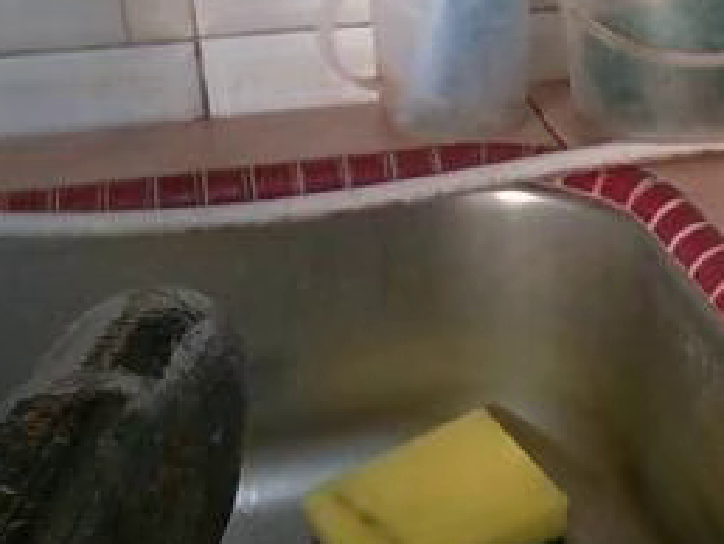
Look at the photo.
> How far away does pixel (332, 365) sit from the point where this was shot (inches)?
I'd say 19.4 inches.
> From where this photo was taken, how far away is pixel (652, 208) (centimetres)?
Depth: 43.0 centimetres.
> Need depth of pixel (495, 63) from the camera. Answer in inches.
Pixel (495, 63) sits about 18.6 inches away.
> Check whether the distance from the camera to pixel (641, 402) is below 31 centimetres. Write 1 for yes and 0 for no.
0
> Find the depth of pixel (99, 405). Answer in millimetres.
80 millimetres or so.
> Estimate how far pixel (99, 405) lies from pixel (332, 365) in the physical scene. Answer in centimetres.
Around 41.5 centimetres.
